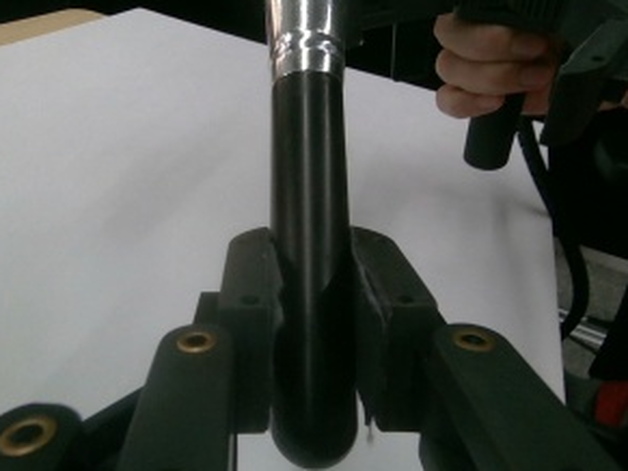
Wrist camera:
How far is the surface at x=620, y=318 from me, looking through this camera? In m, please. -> around 0.476 m
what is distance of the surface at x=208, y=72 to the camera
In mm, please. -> around 451 mm
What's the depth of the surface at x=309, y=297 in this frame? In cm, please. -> around 8.8 cm
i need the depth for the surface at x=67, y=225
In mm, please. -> around 246 mm
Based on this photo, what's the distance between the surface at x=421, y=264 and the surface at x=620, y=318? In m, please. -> around 0.301 m
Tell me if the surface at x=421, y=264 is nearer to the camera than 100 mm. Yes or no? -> no
